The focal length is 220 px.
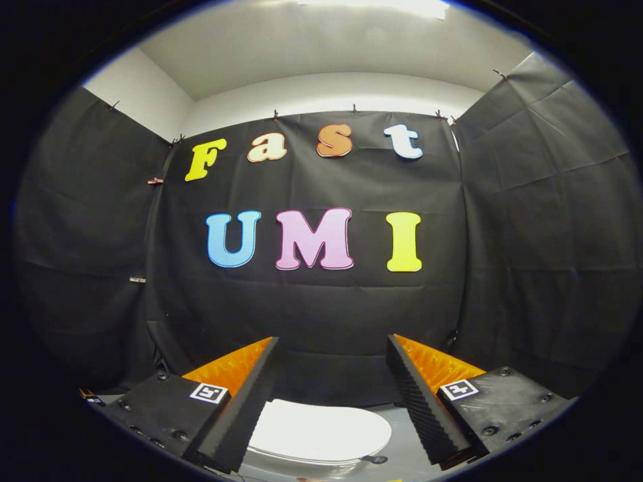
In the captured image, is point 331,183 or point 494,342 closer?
point 494,342

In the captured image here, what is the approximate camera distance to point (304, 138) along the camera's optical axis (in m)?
1.102

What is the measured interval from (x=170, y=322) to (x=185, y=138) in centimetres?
158.2

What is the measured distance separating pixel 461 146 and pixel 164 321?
2140 mm

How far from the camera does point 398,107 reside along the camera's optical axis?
107.3 cm

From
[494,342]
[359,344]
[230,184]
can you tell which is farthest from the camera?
[230,184]

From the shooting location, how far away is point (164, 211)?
1.162 meters

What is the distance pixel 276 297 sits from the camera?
96.7 centimetres

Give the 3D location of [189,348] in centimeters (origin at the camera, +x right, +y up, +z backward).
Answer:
(-86.1, -76.9, -100.9)

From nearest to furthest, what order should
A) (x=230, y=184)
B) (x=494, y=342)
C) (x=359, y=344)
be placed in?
(x=494, y=342) < (x=359, y=344) < (x=230, y=184)

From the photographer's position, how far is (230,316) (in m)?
0.991

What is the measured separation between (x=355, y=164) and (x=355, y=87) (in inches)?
33.94

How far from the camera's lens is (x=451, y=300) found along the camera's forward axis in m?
0.823

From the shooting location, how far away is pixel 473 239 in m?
0.803

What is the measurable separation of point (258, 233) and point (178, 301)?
0.723m

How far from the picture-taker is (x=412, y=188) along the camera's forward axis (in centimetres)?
94.4

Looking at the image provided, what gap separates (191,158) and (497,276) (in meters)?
1.933

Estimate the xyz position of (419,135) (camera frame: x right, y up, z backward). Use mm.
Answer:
(541, 690, -991)

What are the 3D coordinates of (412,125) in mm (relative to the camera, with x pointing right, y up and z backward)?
(519, 791, -1013)

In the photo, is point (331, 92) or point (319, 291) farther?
point (331, 92)

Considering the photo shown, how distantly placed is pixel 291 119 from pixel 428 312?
1453mm

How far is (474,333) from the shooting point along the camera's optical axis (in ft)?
2.279

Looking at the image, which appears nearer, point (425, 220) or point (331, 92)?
point (425, 220)
